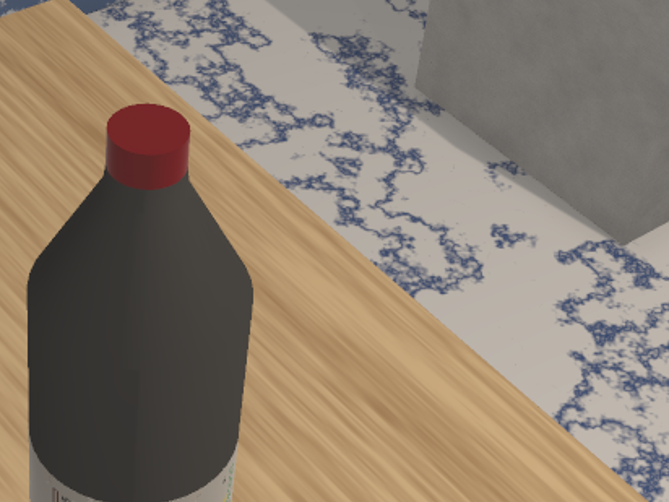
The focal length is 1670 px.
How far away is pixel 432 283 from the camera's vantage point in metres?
2.043

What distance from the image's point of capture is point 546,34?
209.7 centimetres

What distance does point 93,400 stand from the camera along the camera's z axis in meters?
0.628

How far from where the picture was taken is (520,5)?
83.19 inches

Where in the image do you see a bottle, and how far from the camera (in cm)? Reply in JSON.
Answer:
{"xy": [133, 429], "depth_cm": 63.6}

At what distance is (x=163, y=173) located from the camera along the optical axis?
59.1cm
